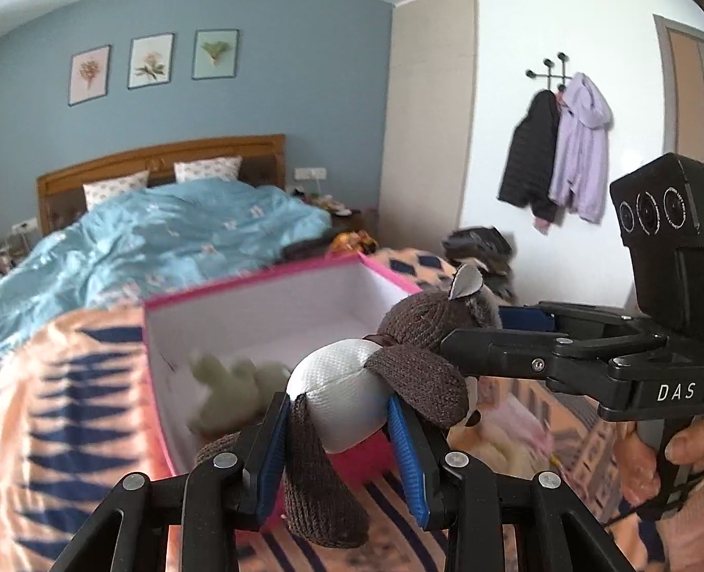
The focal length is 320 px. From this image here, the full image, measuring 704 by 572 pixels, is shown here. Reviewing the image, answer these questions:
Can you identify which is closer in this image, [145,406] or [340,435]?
[340,435]

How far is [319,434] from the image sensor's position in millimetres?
103

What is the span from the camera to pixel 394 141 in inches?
89.10

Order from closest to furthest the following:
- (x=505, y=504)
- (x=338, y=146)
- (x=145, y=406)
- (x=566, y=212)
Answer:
1. (x=505, y=504)
2. (x=145, y=406)
3. (x=566, y=212)
4. (x=338, y=146)

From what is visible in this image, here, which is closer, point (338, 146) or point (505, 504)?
point (505, 504)

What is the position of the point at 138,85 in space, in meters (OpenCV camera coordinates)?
(-1.348, -1.359, 1.389)

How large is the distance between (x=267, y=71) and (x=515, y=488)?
2.382m

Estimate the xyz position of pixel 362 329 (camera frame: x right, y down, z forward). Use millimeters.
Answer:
(15, 63, 460)

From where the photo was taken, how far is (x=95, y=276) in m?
0.734

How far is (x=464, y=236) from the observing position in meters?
1.642

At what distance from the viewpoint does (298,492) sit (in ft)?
0.282

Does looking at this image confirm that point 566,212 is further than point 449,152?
No

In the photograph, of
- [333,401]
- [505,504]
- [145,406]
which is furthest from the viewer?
[145,406]

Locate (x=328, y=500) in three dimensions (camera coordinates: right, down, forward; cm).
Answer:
(-0.7, 6.8, 8.4)

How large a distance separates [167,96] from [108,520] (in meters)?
2.288

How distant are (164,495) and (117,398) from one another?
0.337m

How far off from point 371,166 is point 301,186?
1.975 feet

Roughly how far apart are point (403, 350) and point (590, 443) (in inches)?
14.63

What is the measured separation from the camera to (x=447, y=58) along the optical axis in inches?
64.23

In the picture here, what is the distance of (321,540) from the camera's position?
77 millimetres

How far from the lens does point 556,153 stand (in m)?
1.157

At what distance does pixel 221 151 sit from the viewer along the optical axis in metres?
1.823

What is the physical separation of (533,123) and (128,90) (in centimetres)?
238.5
